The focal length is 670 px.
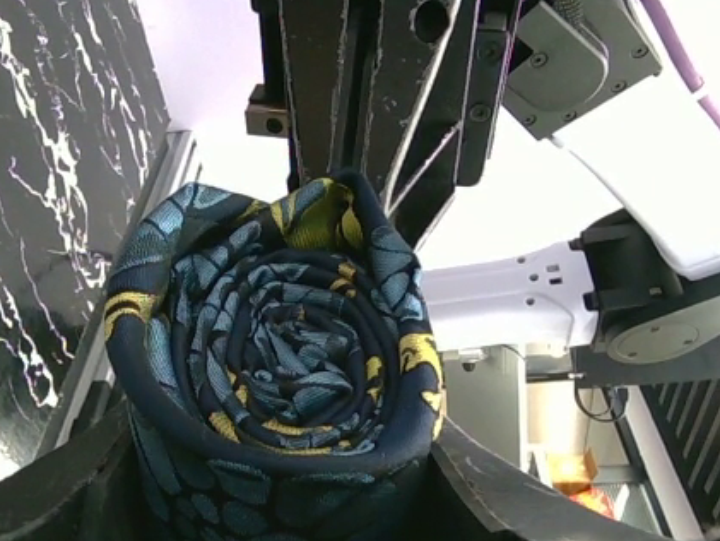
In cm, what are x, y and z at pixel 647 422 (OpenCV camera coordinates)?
(189.5, 100.9, 452.7)

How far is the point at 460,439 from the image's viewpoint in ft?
0.366

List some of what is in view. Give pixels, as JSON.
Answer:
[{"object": "rolled tie", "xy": [279, 415]}]

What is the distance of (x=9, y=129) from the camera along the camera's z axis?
36.3 centimetres

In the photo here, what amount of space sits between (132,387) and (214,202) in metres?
0.050

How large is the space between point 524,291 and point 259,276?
14.45 inches

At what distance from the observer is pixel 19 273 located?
0.355 meters

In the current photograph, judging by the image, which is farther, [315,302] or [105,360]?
[105,360]

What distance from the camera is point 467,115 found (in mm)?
199

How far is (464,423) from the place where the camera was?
1170mm

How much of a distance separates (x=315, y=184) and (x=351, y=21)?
0.141ft

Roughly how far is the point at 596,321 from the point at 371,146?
0.341m

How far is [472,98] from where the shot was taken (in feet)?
0.644

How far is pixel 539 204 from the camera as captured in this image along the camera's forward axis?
75.2 cm

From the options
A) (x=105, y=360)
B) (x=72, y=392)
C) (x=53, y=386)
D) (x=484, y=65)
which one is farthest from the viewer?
(x=105, y=360)

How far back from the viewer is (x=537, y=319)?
461 mm

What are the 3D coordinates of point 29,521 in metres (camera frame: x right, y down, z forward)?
(-0.036, 0.028, 0.069)

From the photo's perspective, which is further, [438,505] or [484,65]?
[484,65]
